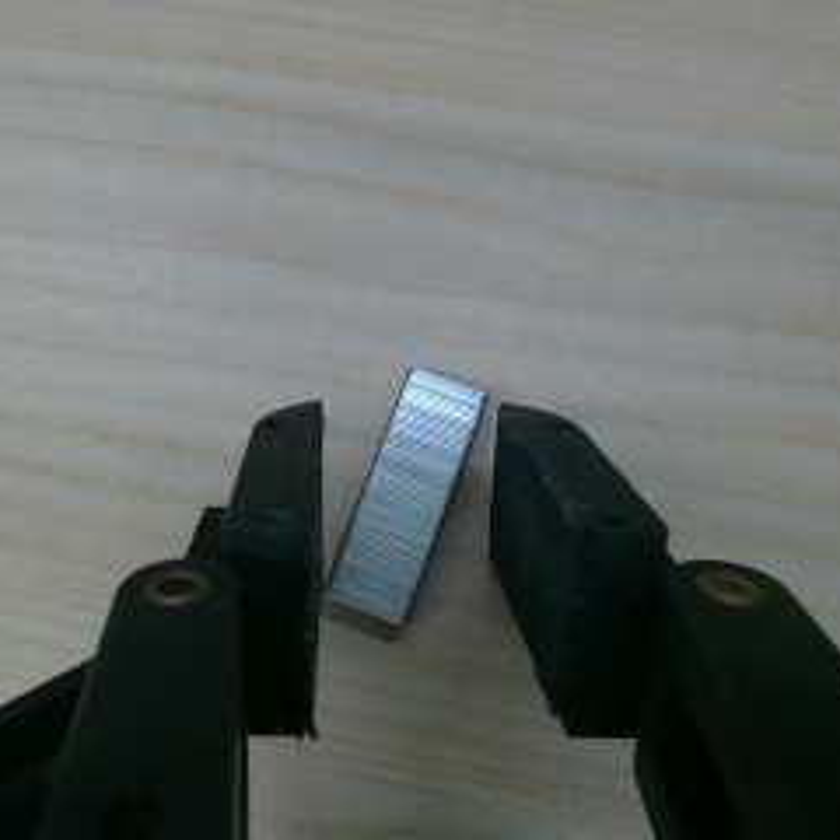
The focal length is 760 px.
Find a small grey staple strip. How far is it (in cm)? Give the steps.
Pixel: (390, 537)
Opposite edges: (365, 488), (441, 516)
Apparent span = sqrt((441 - 365)^2 + (516 - 488)^2) = 81 px
Real span ≈ 1.2 cm
Distance = focal length * real span / apparent span = 760 * 1.2 / 81 = 11.3 cm
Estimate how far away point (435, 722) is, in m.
0.112
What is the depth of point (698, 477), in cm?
11.8
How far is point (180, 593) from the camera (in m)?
0.068
